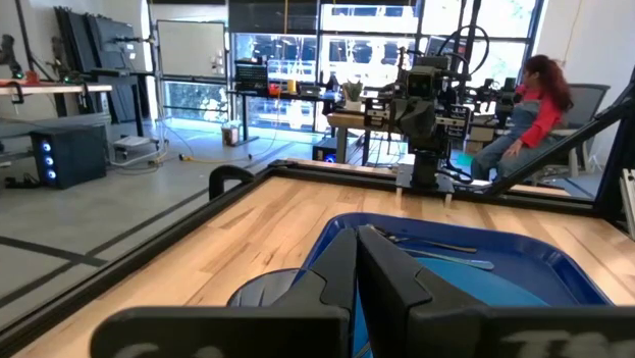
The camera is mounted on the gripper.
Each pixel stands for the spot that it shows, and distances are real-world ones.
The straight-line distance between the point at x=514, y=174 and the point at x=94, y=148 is 3.60 meters.
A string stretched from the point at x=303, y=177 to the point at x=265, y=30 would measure 4.30 meters.
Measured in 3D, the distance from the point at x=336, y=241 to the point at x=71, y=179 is 3.69 meters.
